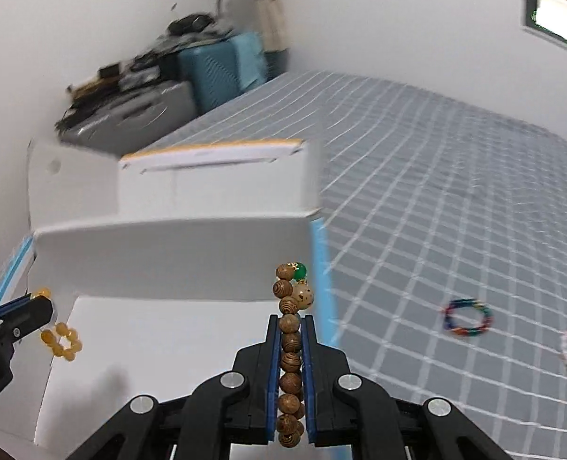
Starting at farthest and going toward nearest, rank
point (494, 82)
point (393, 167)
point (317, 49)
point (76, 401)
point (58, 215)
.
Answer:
point (317, 49) > point (494, 82) > point (393, 167) > point (58, 215) > point (76, 401)

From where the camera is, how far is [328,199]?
489 millimetres

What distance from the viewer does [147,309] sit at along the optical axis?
1.026ft

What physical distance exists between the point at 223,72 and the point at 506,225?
1002 millimetres

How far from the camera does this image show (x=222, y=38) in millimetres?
923

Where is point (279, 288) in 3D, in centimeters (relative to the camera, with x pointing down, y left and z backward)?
(2.5, 0.2, -12.1)

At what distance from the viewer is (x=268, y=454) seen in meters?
0.19

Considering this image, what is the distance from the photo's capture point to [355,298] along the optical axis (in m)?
0.32

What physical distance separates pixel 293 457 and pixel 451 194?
1.720 feet

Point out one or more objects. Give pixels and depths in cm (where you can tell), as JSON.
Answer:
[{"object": "bed", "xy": [449, 193], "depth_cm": 50.7}, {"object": "wooden bead bracelet", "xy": [290, 351]}]

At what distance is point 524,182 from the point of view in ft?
1.78

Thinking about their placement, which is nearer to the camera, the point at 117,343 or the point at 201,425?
the point at 201,425

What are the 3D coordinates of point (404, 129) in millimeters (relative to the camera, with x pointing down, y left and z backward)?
(-293, -343, -742)

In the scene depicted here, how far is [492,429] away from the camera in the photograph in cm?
17.3

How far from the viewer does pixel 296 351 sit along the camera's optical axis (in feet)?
0.33

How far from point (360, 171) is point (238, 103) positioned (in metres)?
0.57

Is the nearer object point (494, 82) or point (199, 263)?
point (199, 263)

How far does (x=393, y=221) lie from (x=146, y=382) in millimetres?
408
